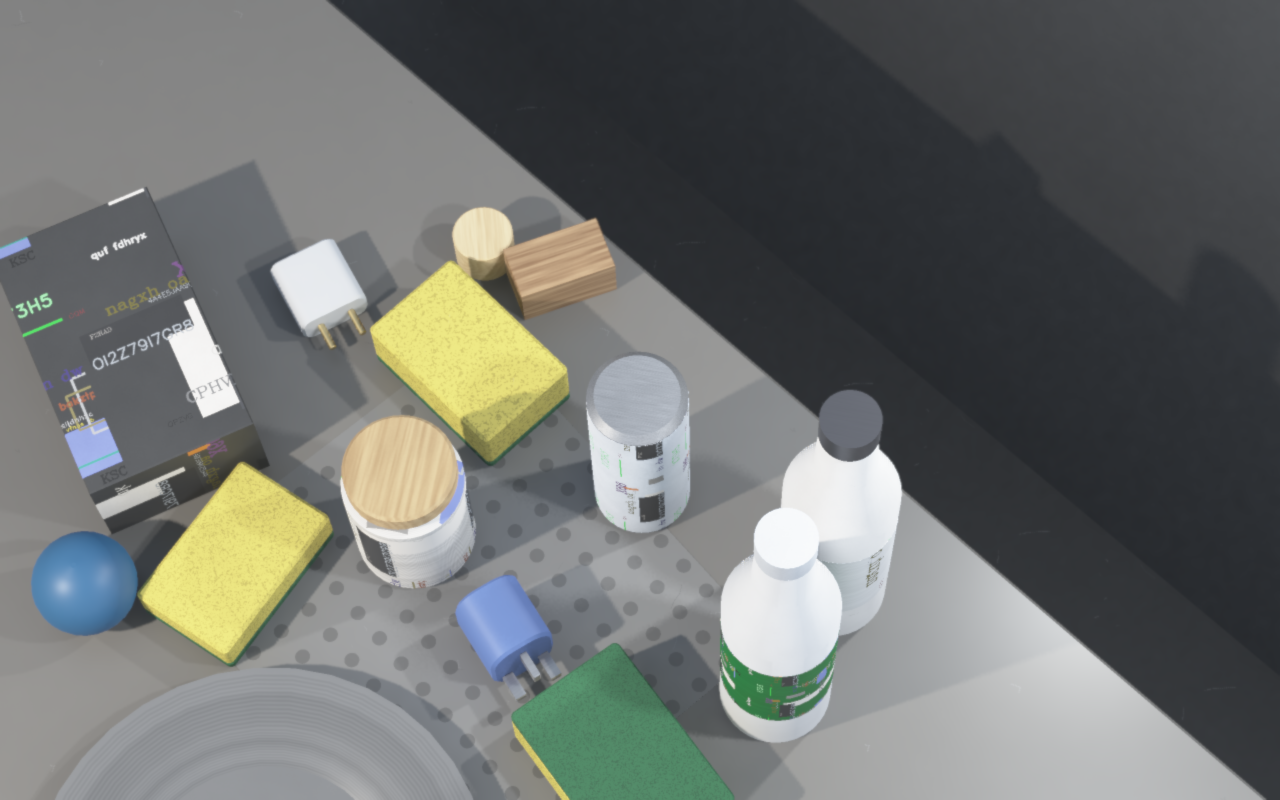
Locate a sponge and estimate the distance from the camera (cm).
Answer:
(236, 564), 148.8 cm

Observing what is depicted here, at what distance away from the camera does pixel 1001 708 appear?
1.474 m

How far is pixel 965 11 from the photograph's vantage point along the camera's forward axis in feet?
5.824

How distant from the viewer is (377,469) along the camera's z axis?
1.427m

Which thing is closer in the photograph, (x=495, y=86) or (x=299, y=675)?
(x=299, y=675)

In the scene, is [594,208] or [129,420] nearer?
[129,420]

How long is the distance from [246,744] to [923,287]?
0.850 m

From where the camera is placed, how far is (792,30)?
78.28 inches

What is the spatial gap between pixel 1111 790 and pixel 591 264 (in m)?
0.410

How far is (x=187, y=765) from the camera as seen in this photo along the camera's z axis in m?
1.463

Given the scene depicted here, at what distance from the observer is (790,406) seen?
5.078ft

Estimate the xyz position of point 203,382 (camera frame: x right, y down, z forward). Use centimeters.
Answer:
(-23.9, -1.0, 149.3)

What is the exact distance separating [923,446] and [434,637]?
840 millimetres

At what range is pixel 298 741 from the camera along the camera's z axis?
146.6cm

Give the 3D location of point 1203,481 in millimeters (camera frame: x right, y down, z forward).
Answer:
(416, 60, 2017)

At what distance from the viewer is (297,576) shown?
150.4 centimetres

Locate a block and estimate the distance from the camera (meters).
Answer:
[560,269], 1.550 meters

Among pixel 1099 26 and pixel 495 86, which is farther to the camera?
pixel 495 86

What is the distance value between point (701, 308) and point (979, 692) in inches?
34.50
